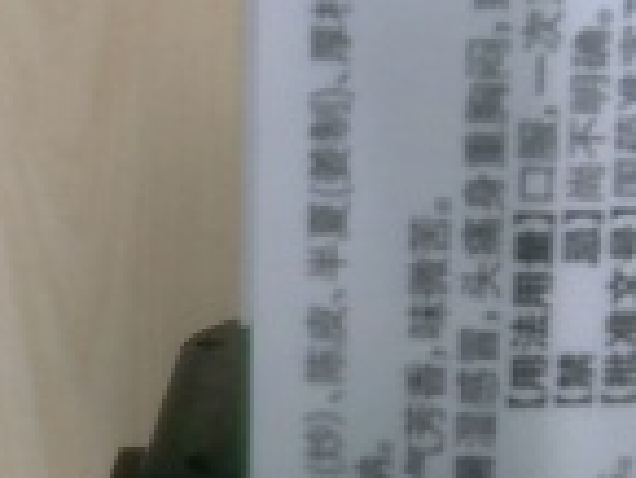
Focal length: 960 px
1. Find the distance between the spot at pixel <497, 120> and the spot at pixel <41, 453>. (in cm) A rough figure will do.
19 cm
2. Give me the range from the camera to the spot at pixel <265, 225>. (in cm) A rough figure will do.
6 cm
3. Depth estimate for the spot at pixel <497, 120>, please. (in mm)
60 mm
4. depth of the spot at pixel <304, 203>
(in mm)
61 mm
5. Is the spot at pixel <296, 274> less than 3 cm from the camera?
Nope
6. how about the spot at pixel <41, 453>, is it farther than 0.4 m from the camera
Nope
